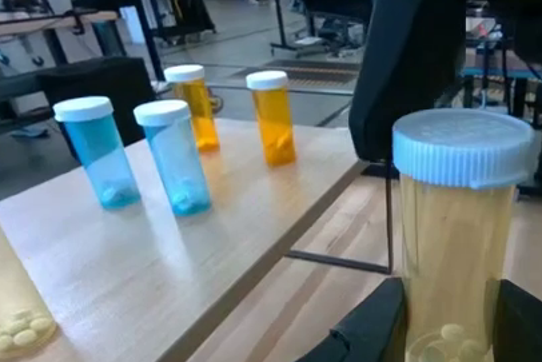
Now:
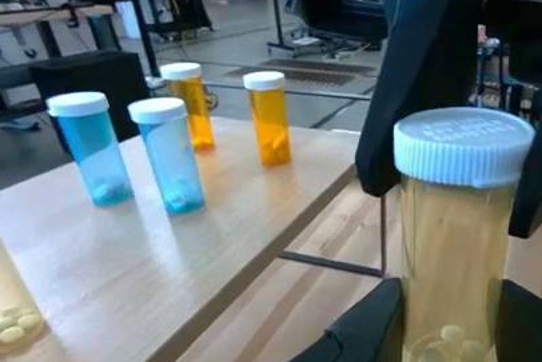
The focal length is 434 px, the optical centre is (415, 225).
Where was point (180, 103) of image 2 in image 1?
[184, 105]
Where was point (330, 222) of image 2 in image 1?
[336, 220]
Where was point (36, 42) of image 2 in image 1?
[43, 49]
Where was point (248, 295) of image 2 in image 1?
[257, 295]
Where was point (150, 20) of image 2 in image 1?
[153, 25]
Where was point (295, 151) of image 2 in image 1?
[300, 149]
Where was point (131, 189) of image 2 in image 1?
[138, 191]
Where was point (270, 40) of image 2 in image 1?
[273, 41]
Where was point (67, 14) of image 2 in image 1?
[72, 21]
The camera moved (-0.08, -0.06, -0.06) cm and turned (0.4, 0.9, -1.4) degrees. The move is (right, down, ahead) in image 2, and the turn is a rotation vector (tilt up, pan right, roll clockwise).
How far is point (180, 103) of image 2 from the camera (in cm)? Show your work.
In image 1: (184, 105)
Lens distortion: small
Without the rotation = (184, 105) rotated by (-0.4, -0.9, 1.4) degrees = (179, 102)
Disparity in x = 179 − 180 = -1 px, too small to triangulate
Depth ≈ 23.5 cm
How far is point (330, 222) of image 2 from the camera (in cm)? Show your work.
In image 1: (336, 220)
Lens distortion: small
Without the rotation = (336, 220) rotated by (-0.4, -0.9, 1.4) degrees = (329, 221)
Disparity in x = 329 − 330 = -1 px, too small to triangulate
Depth ≈ 52.9 cm
